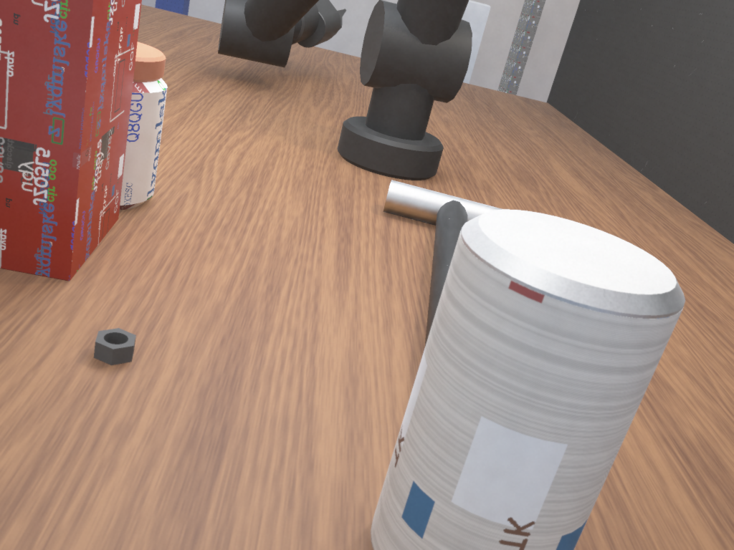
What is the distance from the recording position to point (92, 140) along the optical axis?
0.366 metres

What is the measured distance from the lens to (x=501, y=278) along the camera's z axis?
0.630 feet

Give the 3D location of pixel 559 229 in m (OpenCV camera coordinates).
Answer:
(0.059, -0.014, 0.226)

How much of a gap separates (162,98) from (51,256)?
0.472 ft

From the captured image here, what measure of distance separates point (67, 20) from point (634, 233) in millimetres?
573

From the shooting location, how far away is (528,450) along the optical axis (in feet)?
0.659

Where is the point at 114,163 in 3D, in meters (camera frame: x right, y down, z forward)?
(-0.145, -0.064, 0.421)

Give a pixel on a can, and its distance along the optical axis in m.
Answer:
(525,386), 0.195 m

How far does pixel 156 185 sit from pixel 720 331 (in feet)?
1.394

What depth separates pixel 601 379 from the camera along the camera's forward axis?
192 millimetres

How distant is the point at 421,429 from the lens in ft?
0.728

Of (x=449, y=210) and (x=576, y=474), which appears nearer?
(x=576, y=474)

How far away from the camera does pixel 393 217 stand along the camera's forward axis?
0.598 m

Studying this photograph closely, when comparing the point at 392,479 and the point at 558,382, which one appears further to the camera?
the point at 392,479

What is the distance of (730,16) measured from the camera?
2.932 feet

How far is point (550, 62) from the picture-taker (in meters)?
3.191

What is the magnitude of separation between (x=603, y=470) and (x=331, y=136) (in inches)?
25.13

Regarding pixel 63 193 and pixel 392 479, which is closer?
pixel 392 479
